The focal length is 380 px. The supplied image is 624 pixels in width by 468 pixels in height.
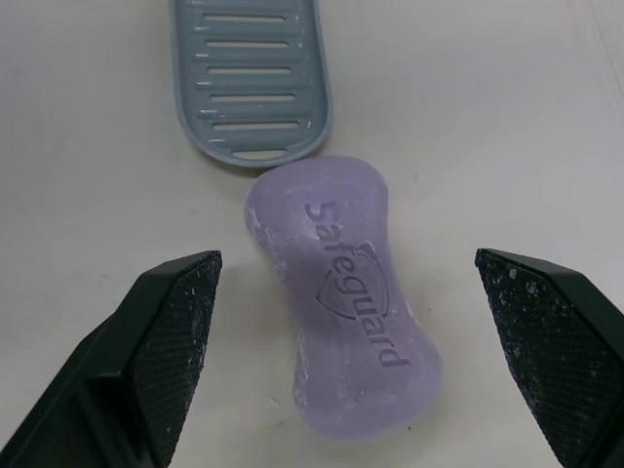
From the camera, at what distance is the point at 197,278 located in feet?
0.280

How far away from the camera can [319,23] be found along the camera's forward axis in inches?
5.90

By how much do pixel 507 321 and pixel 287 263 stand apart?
0.190 feet

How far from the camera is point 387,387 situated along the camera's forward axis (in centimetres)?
10.1

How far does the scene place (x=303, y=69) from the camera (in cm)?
14.4

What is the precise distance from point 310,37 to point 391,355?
120 millimetres

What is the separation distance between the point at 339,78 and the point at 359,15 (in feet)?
0.109

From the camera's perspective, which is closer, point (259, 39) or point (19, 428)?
point (19, 428)

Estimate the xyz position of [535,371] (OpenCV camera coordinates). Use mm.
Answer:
(46, 28, 78)

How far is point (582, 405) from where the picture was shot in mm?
64

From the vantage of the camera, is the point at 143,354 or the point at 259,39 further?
the point at 259,39

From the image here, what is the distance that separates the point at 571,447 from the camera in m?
0.067

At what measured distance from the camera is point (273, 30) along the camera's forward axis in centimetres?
14.5

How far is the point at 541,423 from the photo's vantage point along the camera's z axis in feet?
0.250

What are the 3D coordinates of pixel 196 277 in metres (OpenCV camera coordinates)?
(-0.026, 0.009, 0.085)

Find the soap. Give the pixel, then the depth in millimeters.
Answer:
(340, 293), 106 millimeters

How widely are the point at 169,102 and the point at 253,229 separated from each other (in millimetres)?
60

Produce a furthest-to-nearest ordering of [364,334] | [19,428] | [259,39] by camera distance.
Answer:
[259,39], [364,334], [19,428]
